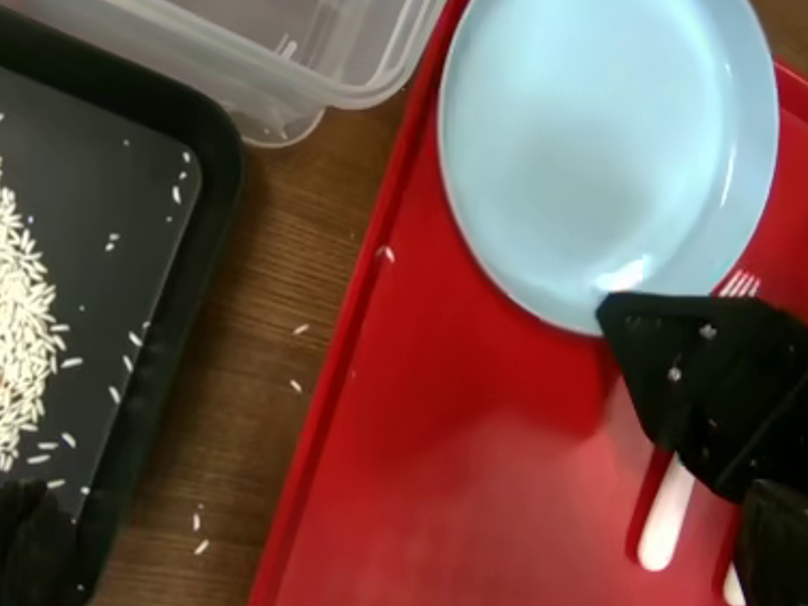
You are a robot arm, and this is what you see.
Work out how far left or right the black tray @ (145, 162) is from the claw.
It comes to 9.7 cm left.
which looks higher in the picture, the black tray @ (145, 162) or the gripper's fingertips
The black tray @ (145, 162) is higher in the picture.
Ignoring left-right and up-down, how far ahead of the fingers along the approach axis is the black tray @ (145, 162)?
18.2 cm in the pointing direction.
